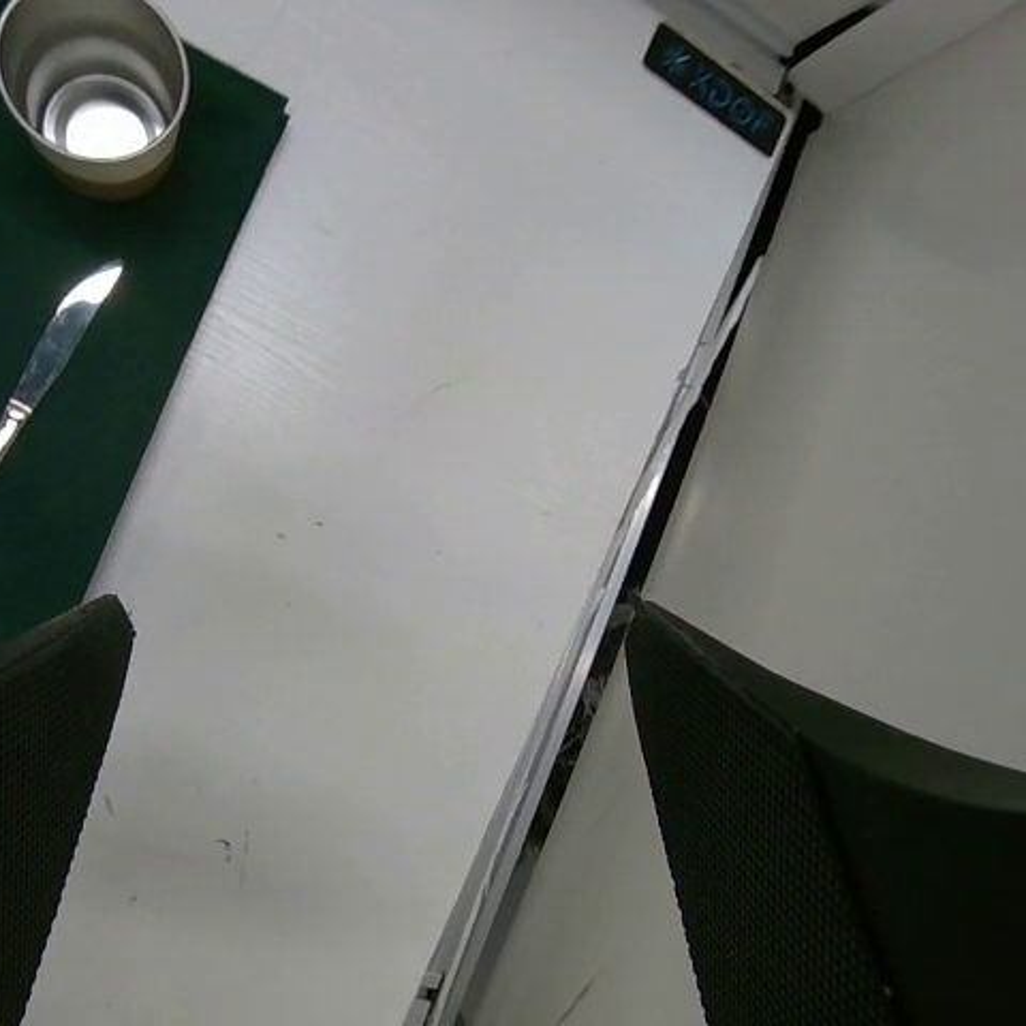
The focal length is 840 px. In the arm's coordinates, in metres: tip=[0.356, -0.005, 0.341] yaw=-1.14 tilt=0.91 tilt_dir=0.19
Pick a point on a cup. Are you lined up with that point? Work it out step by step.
Cup: pixel (95, 80)
Where the gripper would land if lowered vertically: (226, 546)
Gap right in the image ≈ -0.070 m
Gap up in the image ≈ 0.238 m
Image right, in the arm's axes = (cos(yaw), sin(yaw)) = (cos(-1.14), sin(-1.14)) = (0.418, -0.909)
Image up, in the arm's axes = (-sin(yaw), cos(yaw)) = (0.909, 0.418)
Move = gap right × image right + gap up × image up = -0.070 × (0.418, -0.909) + 0.238 × (0.909, 0.418) = (0.187, 0.163) m
New position = tip + move = (0.356, -0.005) + (0.187, 0.163) = (0.543, 0.158) m
Distance to move = √(0.187² + 0.163²) = 0.248 m
Lined up (within 0.02 m)? 0.248 ≥ 0.02, so no
